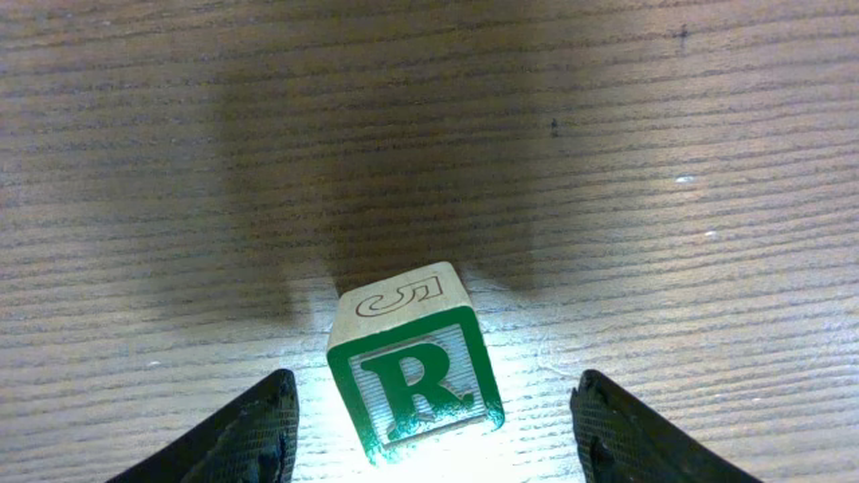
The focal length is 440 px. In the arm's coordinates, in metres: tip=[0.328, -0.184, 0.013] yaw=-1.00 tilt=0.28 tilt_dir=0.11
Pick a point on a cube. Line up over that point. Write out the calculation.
Cube: pixel (410, 364)
Going straight down, the gripper lands at: (428, 396)
Offset right in the picture: about -0.004 m
Offset up in the picture: about 0.012 m
Picture right, in the arm's axes = (cos(yaw), sin(yaw)) = (cos(-1.00), sin(-1.00)) = (0.540, -0.841)
Picture up, in the arm's axes = (-sin(yaw), cos(yaw)) = (0.841, 0.540)
Move = offset right * picture right + offset up * picture up = -0.004 * (0.540, -0.841) + 0.012 * (0.841, 0.540) = (0.008, 0.010) m
New position = tip + move = (0.328, -0.184) + (0.008, 0.010) = (0.336, -0.174) m
Distance to move = sqrt(0.008^2 + 0.010^2) = 0.013 m
Lined up before the move (within 0.02 m)? 0.013 < 0.02, so yes
